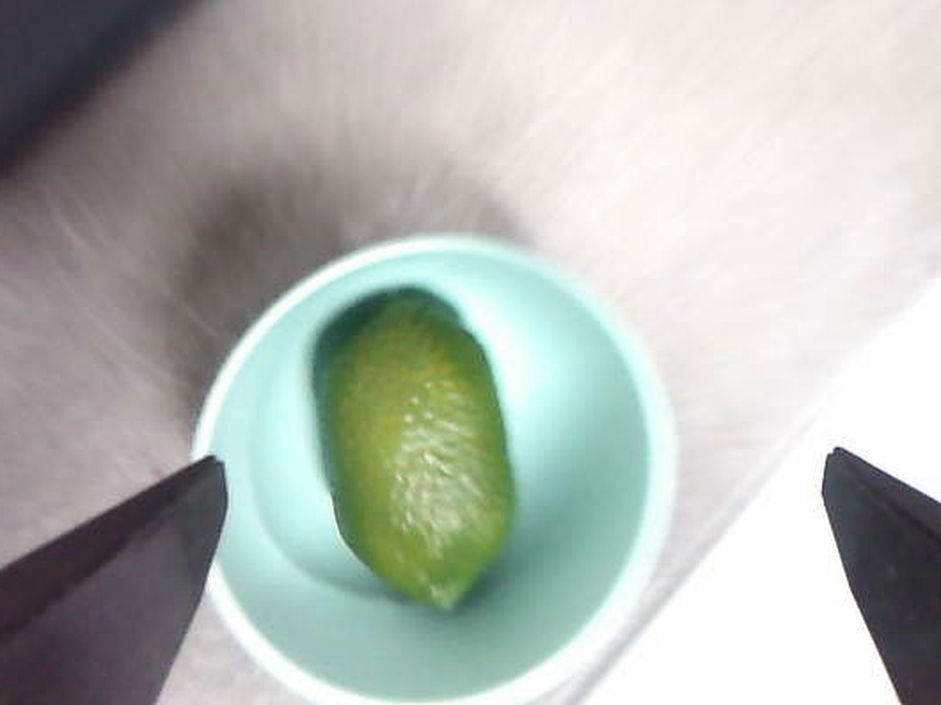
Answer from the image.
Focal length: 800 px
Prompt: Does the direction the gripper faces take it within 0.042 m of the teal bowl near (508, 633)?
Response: no

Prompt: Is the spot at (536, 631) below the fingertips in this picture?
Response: Yes.

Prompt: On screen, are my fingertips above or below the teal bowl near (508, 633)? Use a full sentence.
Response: The fingertips appear above the teal bowl near (508, 633) in the image.

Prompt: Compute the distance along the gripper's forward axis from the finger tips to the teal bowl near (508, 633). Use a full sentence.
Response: Looking down the gripper's axis, the fingertips are behind the teal bowl near (508, 633) by 7.0 cm.

